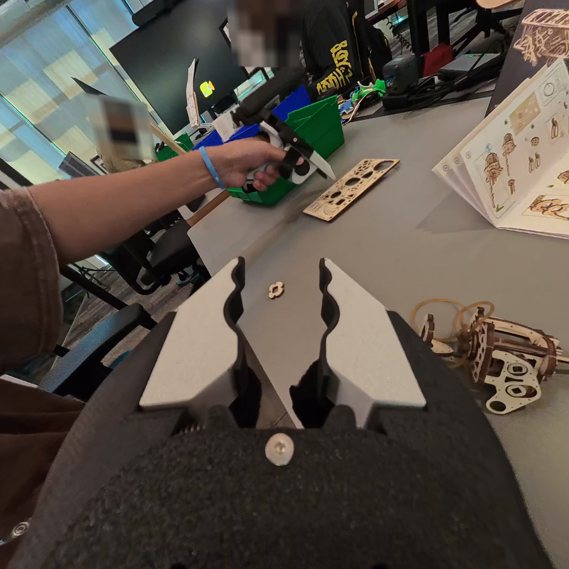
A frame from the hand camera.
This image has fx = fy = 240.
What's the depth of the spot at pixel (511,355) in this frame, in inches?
Around 5.5 in.
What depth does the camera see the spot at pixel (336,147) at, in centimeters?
I'd estimate 60.7 cm.
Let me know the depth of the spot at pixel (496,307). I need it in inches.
The depth is 7.8 in.
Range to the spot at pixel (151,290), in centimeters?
The camera is 133.6 cm from the spot at pixel (151,290).
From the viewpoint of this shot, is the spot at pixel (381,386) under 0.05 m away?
no
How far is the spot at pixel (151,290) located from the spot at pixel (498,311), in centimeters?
They're about 146.5 cm apart.
